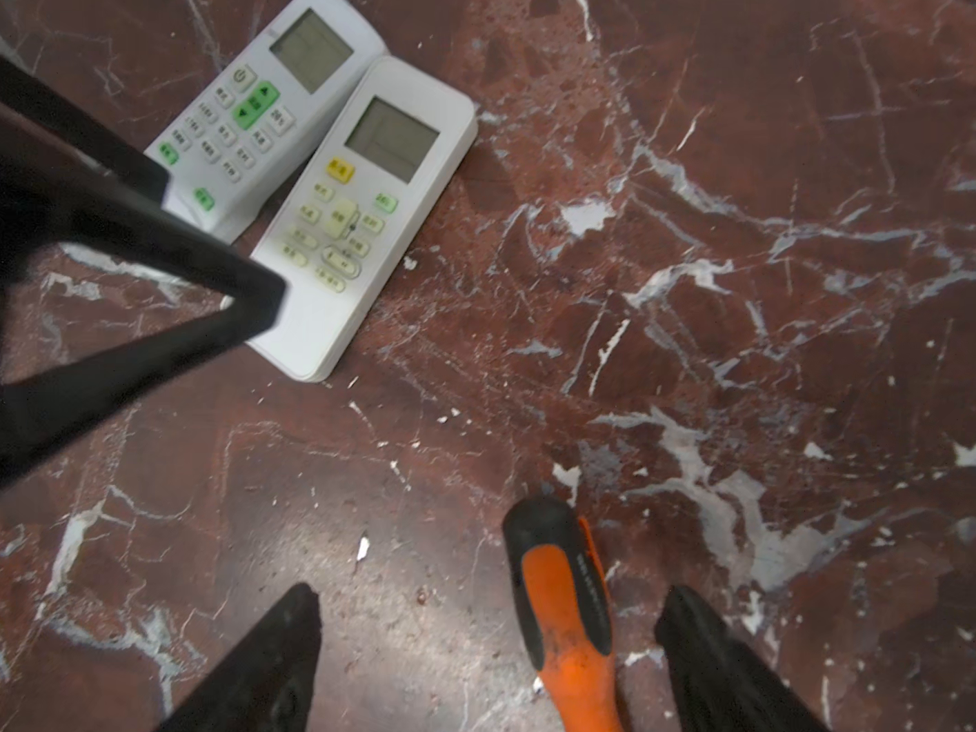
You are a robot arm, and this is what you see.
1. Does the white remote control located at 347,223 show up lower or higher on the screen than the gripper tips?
In the picture, the white remote control located at 347,223 appears higher than the gripper tips.
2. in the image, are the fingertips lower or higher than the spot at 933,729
The fingertips are higher in the image.
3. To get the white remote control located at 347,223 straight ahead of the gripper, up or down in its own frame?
To aim directly at the white remote control located at 347,223, the end effector must shift, in its own frame, up.
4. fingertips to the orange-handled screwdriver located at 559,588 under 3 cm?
No.
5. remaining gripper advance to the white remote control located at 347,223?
To be level with the white remote control located at 347,223, the gripper must still advance 13.6 cm.
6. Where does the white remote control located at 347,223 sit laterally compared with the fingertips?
Taken left-right from the claw, the white remote control located at 347,223 is located 5.5 cm left.
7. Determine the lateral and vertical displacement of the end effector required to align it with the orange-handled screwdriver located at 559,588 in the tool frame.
To line the gripper up with the orange-handled screwdriver located at 559,588 in its own frame, it should move 2.5 cm right and 4.5 cm down.
